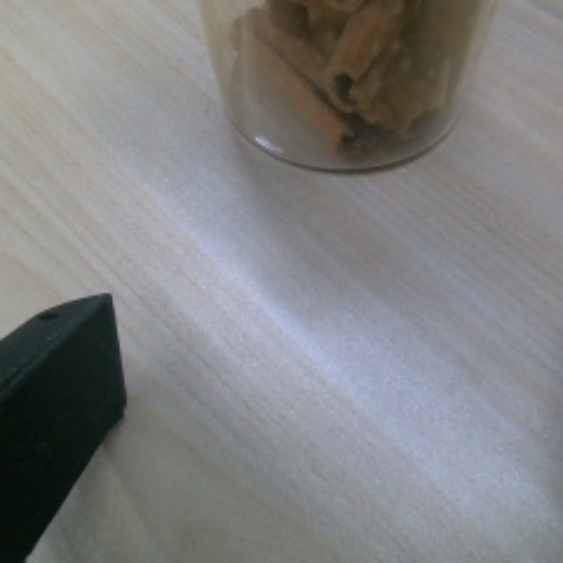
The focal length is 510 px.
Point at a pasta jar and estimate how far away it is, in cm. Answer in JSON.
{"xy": [343, 71], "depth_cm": 9.9}
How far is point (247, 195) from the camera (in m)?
0.118
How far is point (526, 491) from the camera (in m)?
0.089
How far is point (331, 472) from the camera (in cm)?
9.1
